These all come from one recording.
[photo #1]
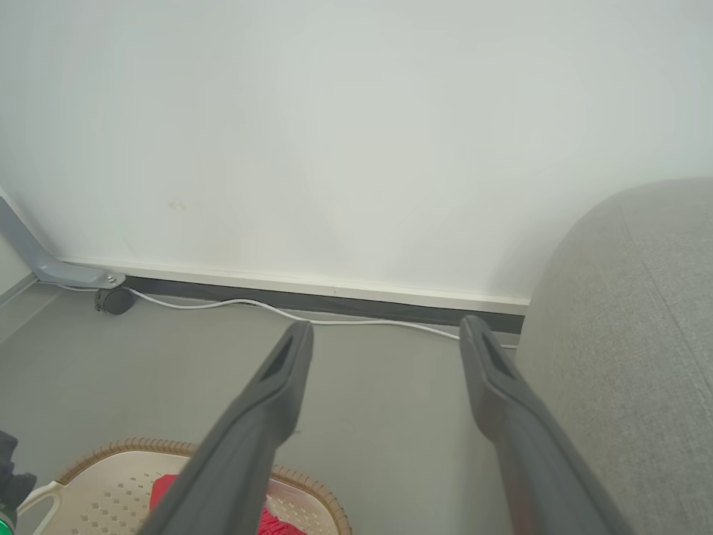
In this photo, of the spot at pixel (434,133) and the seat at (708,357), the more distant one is the spot at pixel (434,133).
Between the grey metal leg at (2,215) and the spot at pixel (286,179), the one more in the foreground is the spot at pixel (286,179).
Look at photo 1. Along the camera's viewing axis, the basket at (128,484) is 0.370m out.
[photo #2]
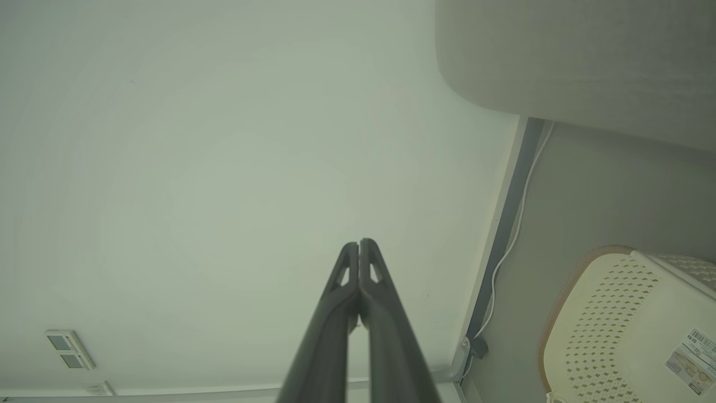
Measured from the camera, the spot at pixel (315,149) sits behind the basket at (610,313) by 0.187m.
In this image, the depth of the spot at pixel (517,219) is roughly 0.757m.
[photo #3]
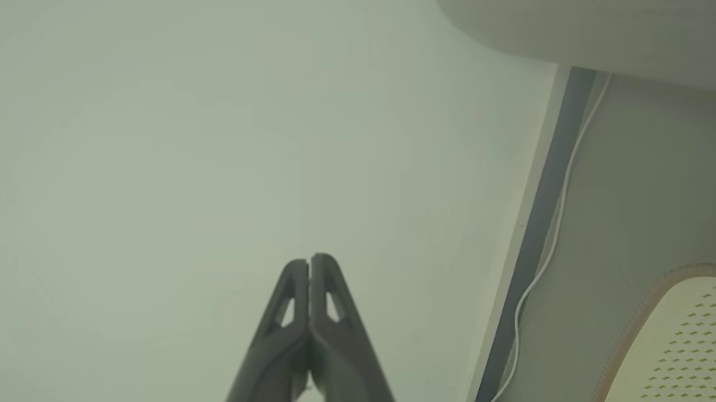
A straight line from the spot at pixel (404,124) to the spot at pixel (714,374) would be 0.486m long.
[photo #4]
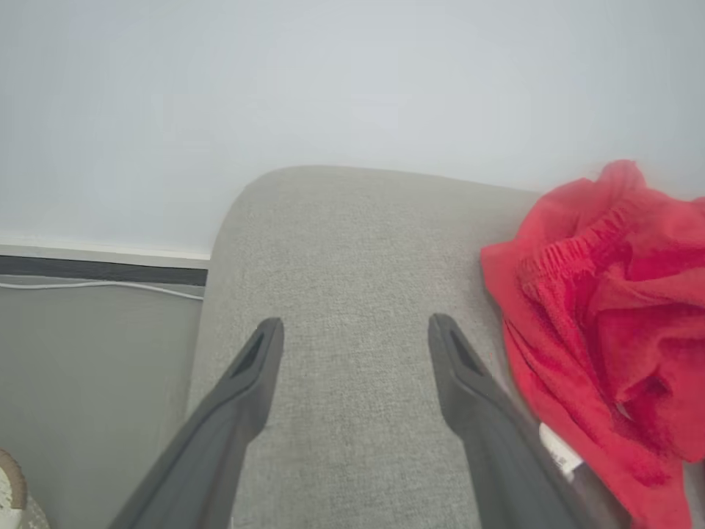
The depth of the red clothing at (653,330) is 0.157m.
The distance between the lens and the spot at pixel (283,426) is 0.173m.
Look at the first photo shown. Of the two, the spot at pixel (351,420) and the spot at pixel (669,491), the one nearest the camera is the spot at pixel (669,491).
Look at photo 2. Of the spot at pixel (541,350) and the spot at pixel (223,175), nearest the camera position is the spot at pixel (541,350).
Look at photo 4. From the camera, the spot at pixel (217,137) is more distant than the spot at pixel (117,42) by 0.092m.
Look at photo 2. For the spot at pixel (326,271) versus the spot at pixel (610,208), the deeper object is the spot at pixel (326,271).
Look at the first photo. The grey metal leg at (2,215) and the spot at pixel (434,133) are 0.815m apart.
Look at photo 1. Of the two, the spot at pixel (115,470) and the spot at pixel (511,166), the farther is the spot at pixel (511,166).
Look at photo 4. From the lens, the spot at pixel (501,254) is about 0.243m away.
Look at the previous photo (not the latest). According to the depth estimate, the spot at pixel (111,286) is 0.665m from the camera.
